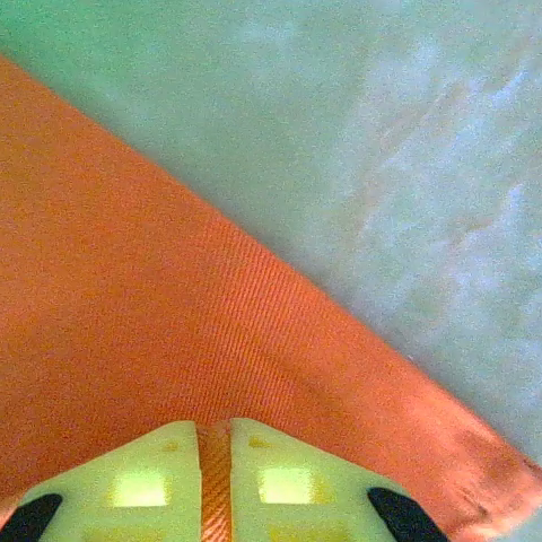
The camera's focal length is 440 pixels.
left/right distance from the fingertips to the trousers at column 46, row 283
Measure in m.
The arm's lateral step to align the jaws with the trousers at column 46, row 283 is 0.043 meters left.

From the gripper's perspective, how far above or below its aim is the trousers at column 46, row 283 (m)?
The up/down move of the end effector in its own frame that lines it up with the trousers at column 46, row 283 is 0.022 meters up.

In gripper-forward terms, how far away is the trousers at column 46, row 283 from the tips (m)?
In the gripper's forward direction, the gap from the tips to the trousers at column 46, row 283 measures 0.032 meters.

